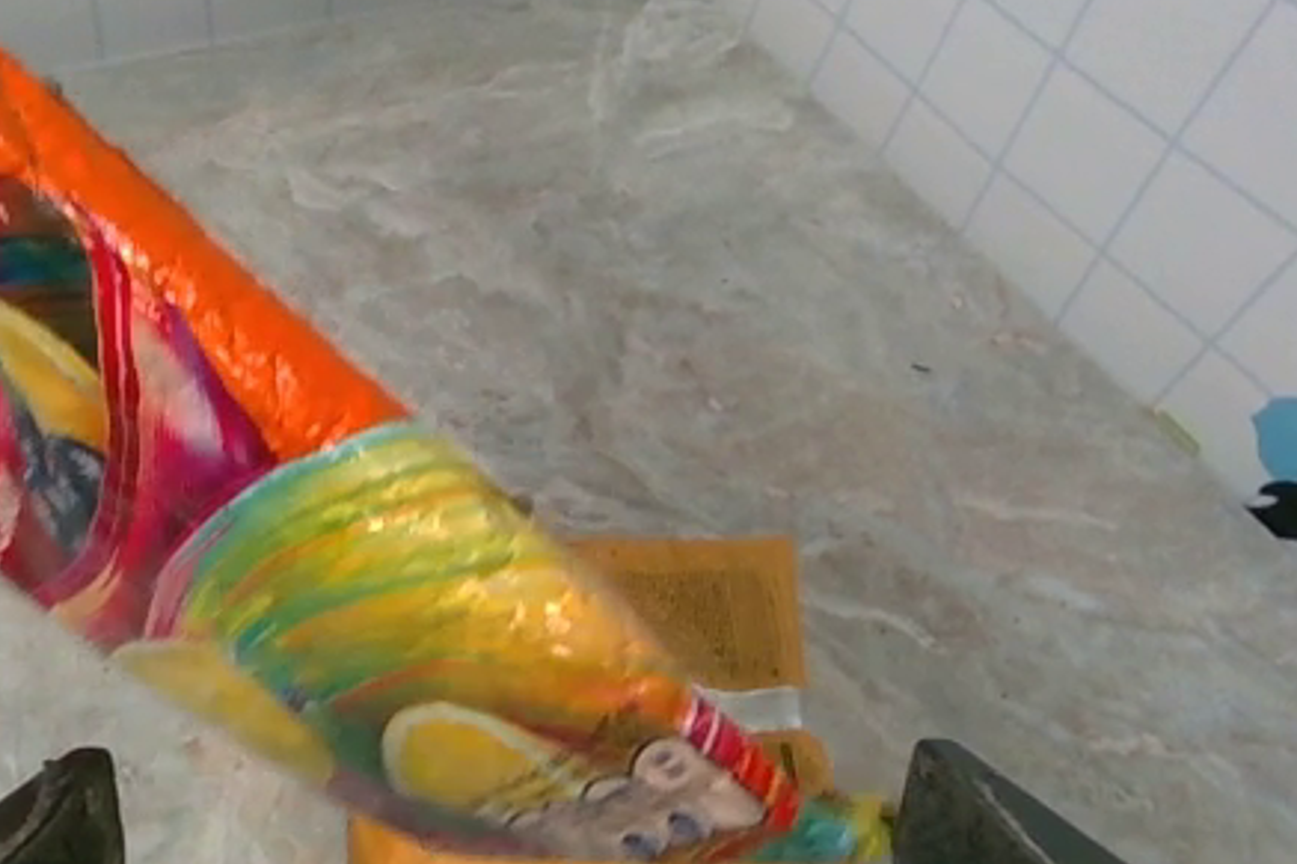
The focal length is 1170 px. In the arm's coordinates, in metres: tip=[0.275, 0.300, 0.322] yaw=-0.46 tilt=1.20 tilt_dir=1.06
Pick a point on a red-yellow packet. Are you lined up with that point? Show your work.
Red-yellow packet: pixel (84, 387)
Spot straight below the gripper: below the image
Error right in the image ≈ -0.041 m
Error up in the image ≈ 0.032 m
Image right, in the arm's axes = (cos(yaw), sin(yaw)) = (cos(-0.46), sin(-0.46)) = (0.896, -0.444)
Image up, in the arm's axes = (-sin(yaw), cos(yaw)) = (0.444, 0.896)
Move = error right × image right + error up × image up = -0.041 × (0.896, -0.444) + 0.032 × (0.444, 0.896) = (-0.023, 0.047) m
Goal = tip + move = (0.275, 0.300) + (-0.023, 0.047) = (0.252, 0.347) m
Length of the move = √((-0.023)² + 0.047²) = 0.052 m
Lined up (within 0.02 m)? 0.052 ≥ 0.02, so no
